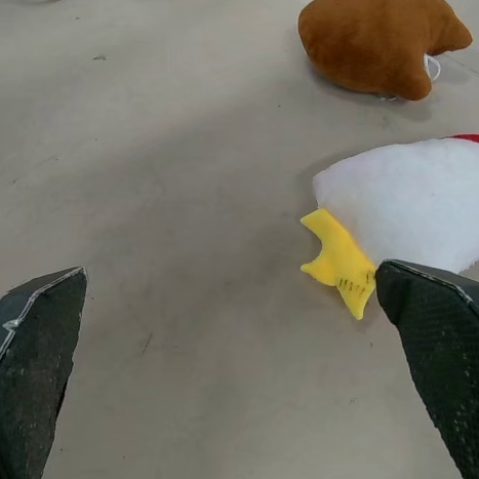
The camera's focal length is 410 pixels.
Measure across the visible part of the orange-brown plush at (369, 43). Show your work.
Physical size ≈ 11.1 cm
Edge pixels: (303, 43), (470, 43)
Apparent size = 470 - 303 = 167 px
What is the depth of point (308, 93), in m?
0.259
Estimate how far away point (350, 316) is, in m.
0.179
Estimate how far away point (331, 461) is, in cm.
15.0
